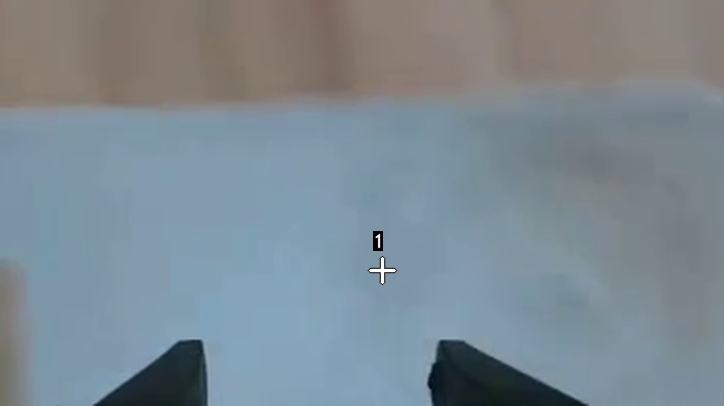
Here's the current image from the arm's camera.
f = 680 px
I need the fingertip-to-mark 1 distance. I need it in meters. 0.109 meters.
